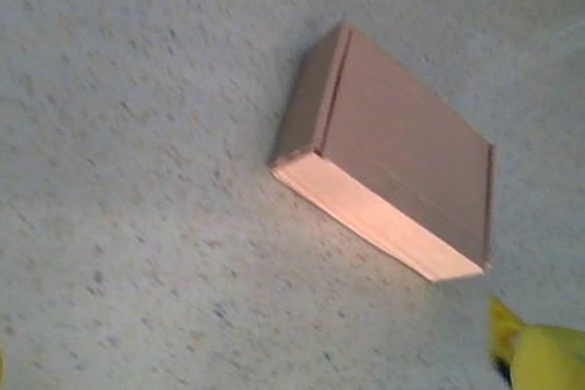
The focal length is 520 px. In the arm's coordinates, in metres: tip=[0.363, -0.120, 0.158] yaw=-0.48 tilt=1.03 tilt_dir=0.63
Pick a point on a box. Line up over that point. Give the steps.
Box: at (372, 148)
Going straight down, the gripper lands at: (34, 363)
Error right in the picture ≈ 0.156 m
Error up in the picture ≈ 0.117 m
Picture right, in the arm's axes = (cos(yaw), sin(yaw)) = (cos(-0.48), sin(-0.48)) = (0.887, -0.462)
Picture up, in the arm's axes = (-sin(yaw), cos(yaw)) = (0.462, 0.887)
Move = error right × picture right + error up × picture up = 0.156 × (0.887, -0.462) + 0.117 × (0.462, 0.887) = (0.192, 0.032) m
New position = tip + move = (0.363, -0.120) + (0.192, 0.032) = (0.555, -0.088) m
Distance to move = √(0.192² + 0.032²) = 0.195 m
Lined up already (within 0.02 m)? 0.195 ≥ 0.02, so no
